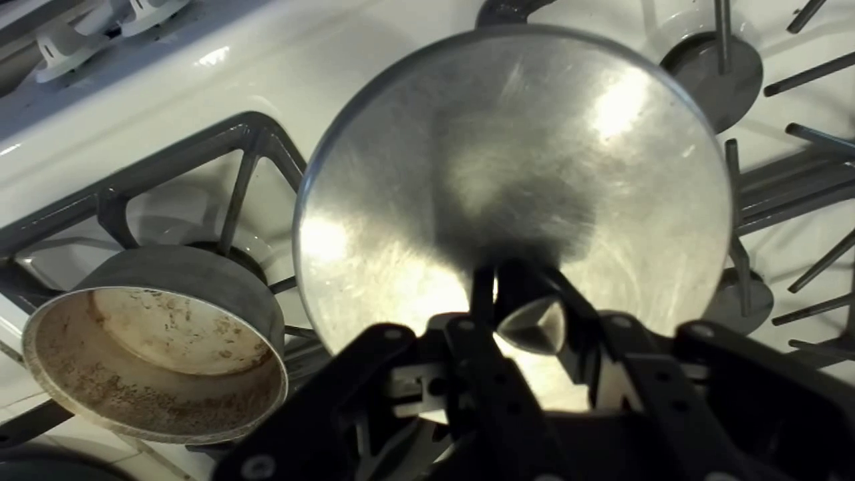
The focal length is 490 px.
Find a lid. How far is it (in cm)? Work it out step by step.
Pixel: (524, 147)
Opposite edges: (299, 196), (726, 172)
Span in pixels = √((726 - 299)² + (196 - 172)²) = 428 px
Real span ≈ 14.0 cm
Distance = focal length × real span / span in pixels = 490 × 14.0 / 428 = 16.0 cm
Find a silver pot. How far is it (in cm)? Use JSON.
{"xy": [152, 345], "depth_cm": 38.6}
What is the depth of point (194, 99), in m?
0.309
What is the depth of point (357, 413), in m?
0.100
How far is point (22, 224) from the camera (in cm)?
34.9
